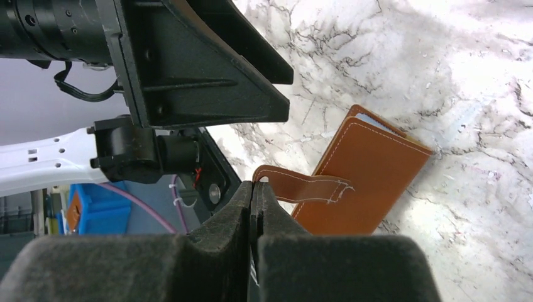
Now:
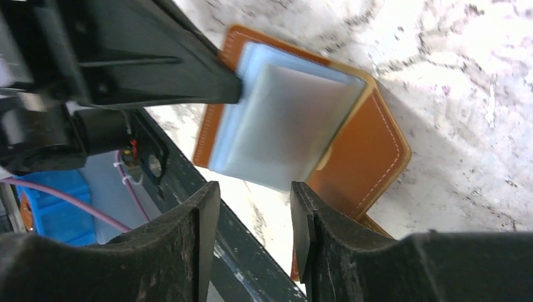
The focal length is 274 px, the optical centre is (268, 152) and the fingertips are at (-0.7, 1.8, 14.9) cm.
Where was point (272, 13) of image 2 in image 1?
[357, 94]
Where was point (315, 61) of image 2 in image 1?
[396, 133]
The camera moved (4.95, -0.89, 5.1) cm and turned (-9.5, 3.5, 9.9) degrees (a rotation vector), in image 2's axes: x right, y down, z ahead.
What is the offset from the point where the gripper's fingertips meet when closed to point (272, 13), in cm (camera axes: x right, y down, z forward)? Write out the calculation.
Match in image 1: (357, 94)
Lens distortion: small
Without the rotation = (357, 94) rotated by (9.5, -3.5, -9.9) degrees = (328, 32)
Disparity in x = 328 - 272 = 56 px
Pixels from centre = 328 - 268 = 60 px
Depth = (focal length * move right - pixels from centre * move ahead) / disparity = (274 * 4.95 - 60 * 5.1) / 56 = (1356.3 - 306) / 56 = 1050.3 / 56 = 18.8 cm
Right of the camera: about 0.3 cm
Down from the camera: about -9.7 cm
From the fingertips = (right, down, depth) - fingertips = (0.3, -9.7, 18.8) - (-0.7, 1.8, 14.9) = (1.0, -11.5, 3.9) cm
Between the fingers? no
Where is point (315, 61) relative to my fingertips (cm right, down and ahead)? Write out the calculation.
Match in image 1: (396, 133)
Lens distortion: small
Without the rotation = (396, 133) rotated by (9.5, -3.5, -9.9) degrees = (371, 67)
Disparity in x = 371 - 315 = 56 px
Pixels from centre = 371 - 268 = 103 px
Depth = (focal length * move right - pixels from centre * move ahead) / disparity = (274 * 4.95 - 103 * 5.1) / 56 = (1356.3 - 525.3) / 56 = 831 / 56 = 14.8 cm
Right of the camera = (x - centre x) * depth / focal length = (315 - 268) * 14.8 / 274 = 2.5 cm
Down from the camera = (y - centre y) * depth / focal length = (61 - 152) * 14.8 / 274 = -4.9 cm
From the fingertips = (right, down, depth) - fingertips = (2.5, -4.9, 14.8) - (-0.7, 1.8, 14.9) = (3.2, -6.7, -0.1) cm
Between the fingers? no
